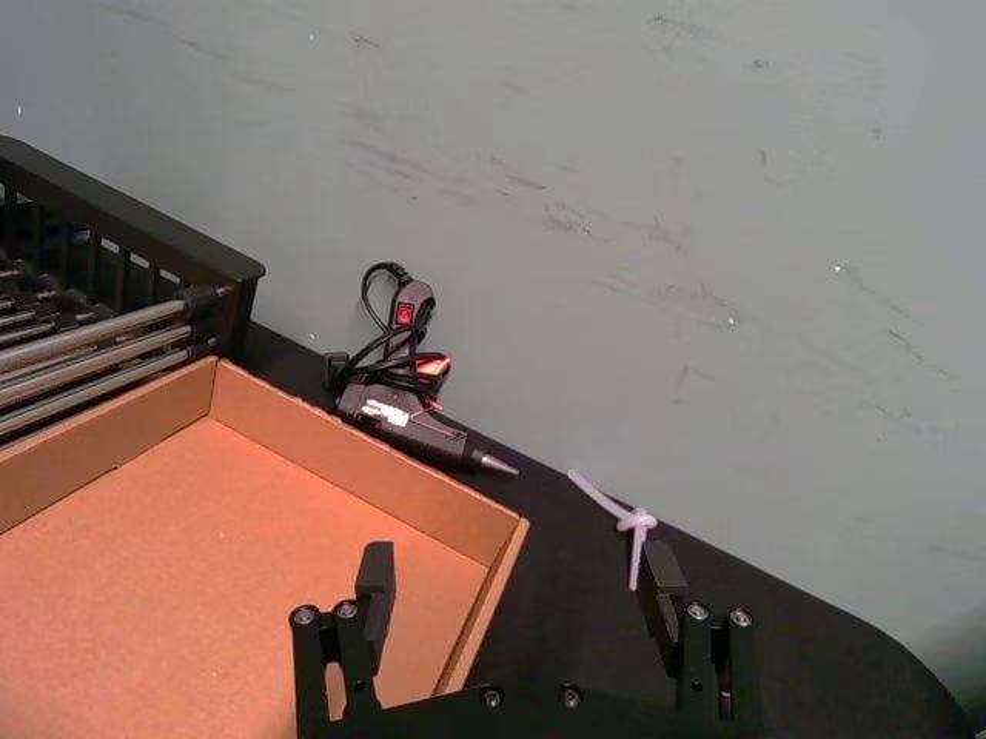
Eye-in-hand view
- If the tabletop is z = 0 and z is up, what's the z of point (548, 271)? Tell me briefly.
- Measured up from the tabletop, point (548, 271) is at 13.1 cm.
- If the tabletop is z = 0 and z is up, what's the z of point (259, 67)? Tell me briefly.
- Relative to the tabletop, the height of point (259, 67) is 17.7 cm.
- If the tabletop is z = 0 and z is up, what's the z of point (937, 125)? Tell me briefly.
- Measured up from the tabletop, point (937, 125) is at 28.0 cm.
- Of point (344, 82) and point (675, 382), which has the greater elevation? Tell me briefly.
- The one that's higher is point (344, 82).
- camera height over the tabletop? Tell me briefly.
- The lens's height over the tabletop is 23.8 cm.
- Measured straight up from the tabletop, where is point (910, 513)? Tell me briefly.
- Relative to the tabletop, the height of point (910, 513) is 8.5 cm.
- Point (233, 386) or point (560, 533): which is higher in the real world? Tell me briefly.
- Of point (233, 386) and point (560, 533), point (233, 386) is higher.
